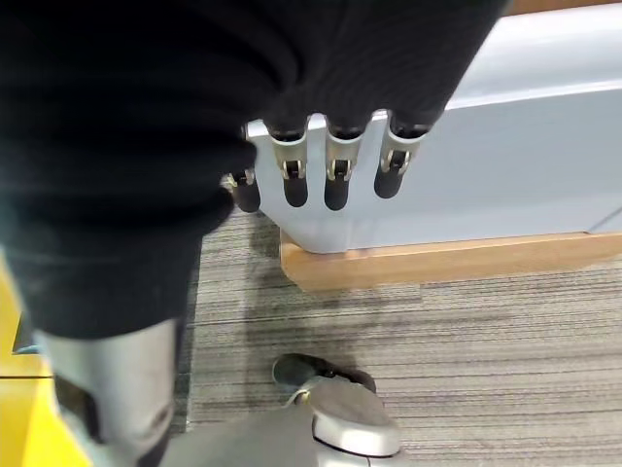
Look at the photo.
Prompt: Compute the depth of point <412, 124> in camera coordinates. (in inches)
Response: 4 inches.

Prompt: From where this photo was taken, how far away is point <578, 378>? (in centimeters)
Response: 51 centimeters.

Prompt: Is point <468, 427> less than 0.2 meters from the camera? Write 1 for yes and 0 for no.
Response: 0

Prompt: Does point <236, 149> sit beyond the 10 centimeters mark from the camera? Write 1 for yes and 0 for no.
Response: 0

